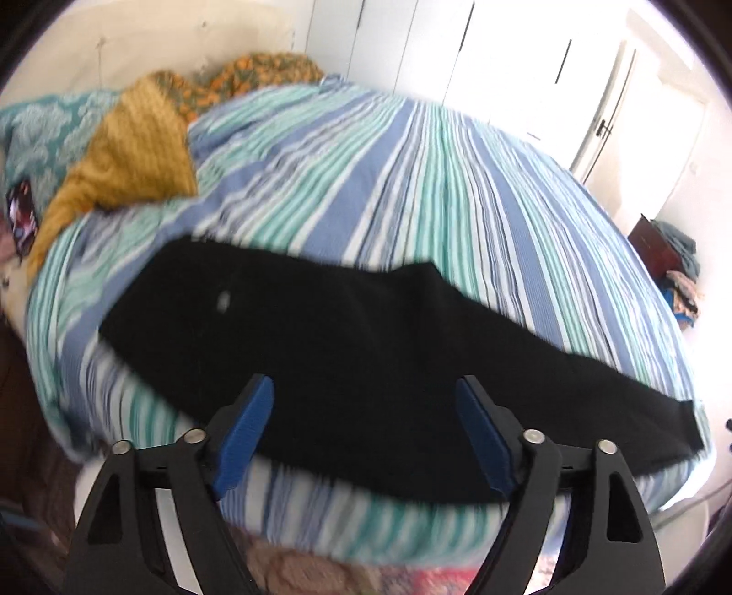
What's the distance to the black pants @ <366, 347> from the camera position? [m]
approximately 0.233 m

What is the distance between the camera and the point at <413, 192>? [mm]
approximately 456 mm

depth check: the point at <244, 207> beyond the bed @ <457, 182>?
no

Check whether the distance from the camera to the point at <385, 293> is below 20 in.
yes

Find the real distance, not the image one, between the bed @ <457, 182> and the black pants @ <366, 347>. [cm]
approximately 45.8 cm

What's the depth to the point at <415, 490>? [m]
approximately 0.160 m

